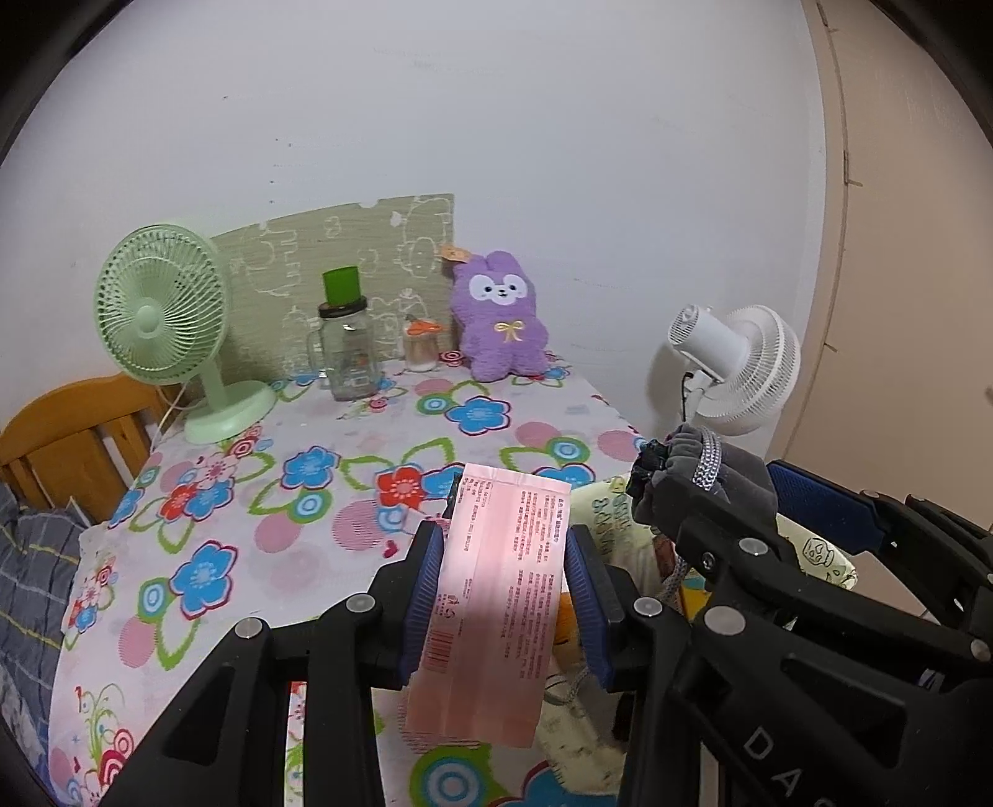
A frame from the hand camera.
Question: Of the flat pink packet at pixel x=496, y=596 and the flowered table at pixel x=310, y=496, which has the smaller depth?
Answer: The flat pink packet

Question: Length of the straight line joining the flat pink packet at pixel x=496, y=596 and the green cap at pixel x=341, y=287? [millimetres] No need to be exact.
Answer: 471 mm

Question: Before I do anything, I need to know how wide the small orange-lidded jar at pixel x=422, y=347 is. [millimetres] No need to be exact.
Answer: 59 mm

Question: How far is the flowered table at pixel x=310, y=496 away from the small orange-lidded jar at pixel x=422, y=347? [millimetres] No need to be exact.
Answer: 309 mm

